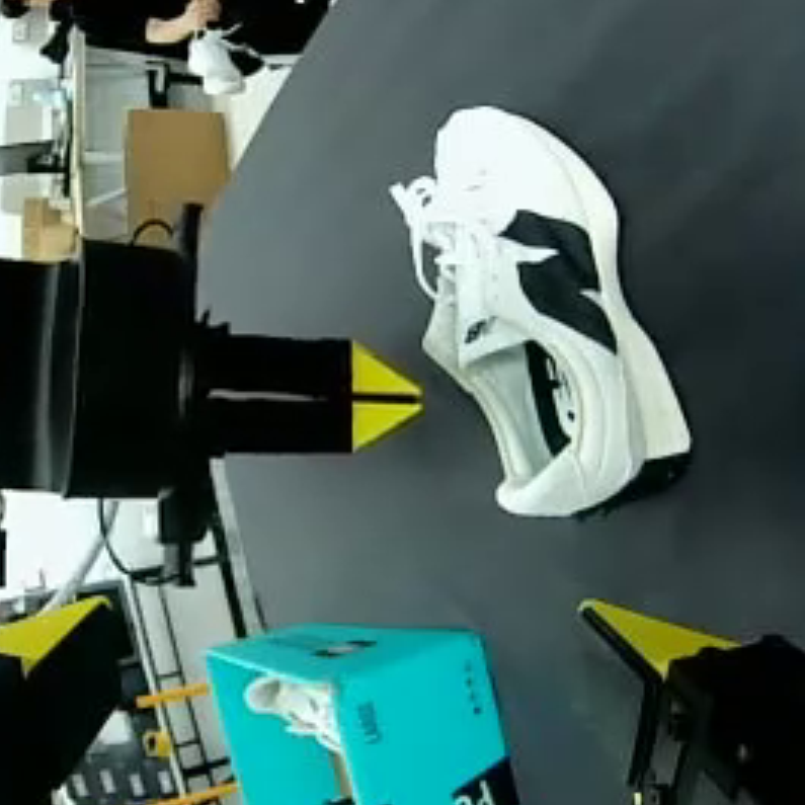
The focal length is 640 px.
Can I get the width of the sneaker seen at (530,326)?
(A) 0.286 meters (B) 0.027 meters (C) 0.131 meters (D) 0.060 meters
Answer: C
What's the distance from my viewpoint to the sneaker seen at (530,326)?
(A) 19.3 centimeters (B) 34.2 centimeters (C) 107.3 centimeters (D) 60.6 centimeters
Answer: B
